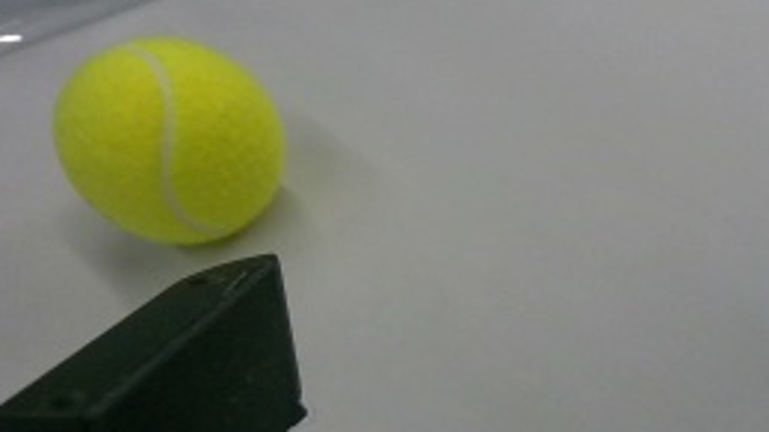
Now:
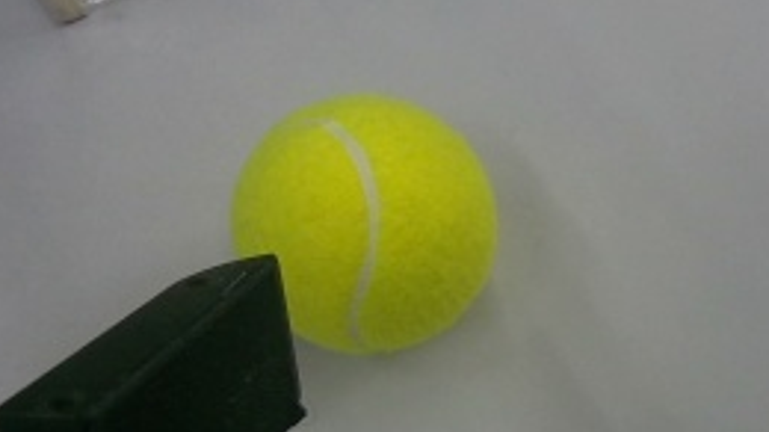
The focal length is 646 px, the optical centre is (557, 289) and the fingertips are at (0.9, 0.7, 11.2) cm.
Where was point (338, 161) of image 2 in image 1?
[139, 71]
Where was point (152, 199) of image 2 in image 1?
out of view
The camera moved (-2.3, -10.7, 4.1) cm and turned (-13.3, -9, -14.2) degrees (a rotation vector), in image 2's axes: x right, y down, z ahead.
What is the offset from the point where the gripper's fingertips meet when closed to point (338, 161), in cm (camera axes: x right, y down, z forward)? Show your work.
Match in image 1: (139, 71)
Lens distortion: small
Without the rotation = (139, 71) rotated by (13.3, 9, 14.2) degrees = (313, -179)
Parallax in y = -179 - 161 = -340 px
Pixels from centre = -179 - 289 = -468 px
Depth = (focal length * move down - pixels from centre * move ahead) / parallax = (646 * (-10.7) - (-468) * 4.1) / (-340) = (-6912.2 - (-1918.8)) / (-340) = -4993.4 / (-340) = 14.7 cm
Right of the camera = (x - centre x) * depth / focal length = (338 - 557) * 14.7 / 646 = -5.0 cm
Down from the camera = (y - centre y) * depth / focal length = (161 - 289) * 14.7 / 646 = -2.9 cm
From the fingertips = (right, down, depth) - fingertips = (-5.0, -2.9, 14.7) - (0.9, 0.7, 11.2) = (-5.9, -3.6, 3.5) cm
Would closing now pinch that exact spot? no
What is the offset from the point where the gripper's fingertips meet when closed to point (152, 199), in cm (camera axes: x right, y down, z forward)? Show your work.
Match in image 1: out of view, so can't triangulate
Depth by eye ≈ 20.8 cm
Right of the camera ≈ -13.2 cm
Down from the camera ≈ -2.9 cm
From the fingertips = (right, down, depth) - fingertips = (-13.2, -2.9, 20.8) - (0.9, 0.7, 11.2) = (-14.1, -3.6, 9.6) cm
Would closing now pinch that exact spot? no
